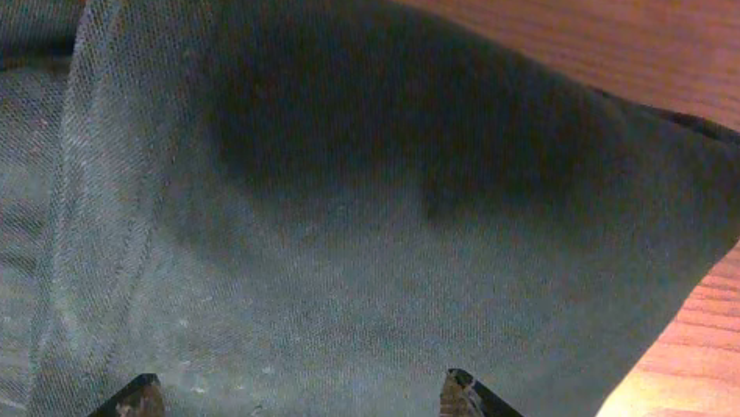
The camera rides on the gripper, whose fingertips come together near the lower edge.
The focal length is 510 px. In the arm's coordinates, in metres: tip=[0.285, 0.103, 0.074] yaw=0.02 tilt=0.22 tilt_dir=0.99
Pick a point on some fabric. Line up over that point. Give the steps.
Fabric: at (283, 203)
Where the gripper would land: (271, 278)
Error right in the image ≈ 0.003 m
Error up in the image ≈ 0.027 m
Image right, in the arm's axes = (cos(yaw), sin(yaw)) = (cos(0.02), sin(0.02)) = (1.000, 0.020)
Image up, in the arm's axes = (-sin(yaw), cos(yaw)) = (-0.020, 1.000)
Move = error right × image right + error up × image up = 0.003 × (1.000, 0.020) + 0.027 × (-0.020, 1.000) = (0.002, 0.027) m
New position = tip + move = (0.285, 0.103) + (0.002, 0.027) = (0.287, 0.130) m
Distance to move = √(0.002² + 0.027²) = 0.027 m
Already lined up (within 0.02 m)? 0.027 ≥ 0.02, so no
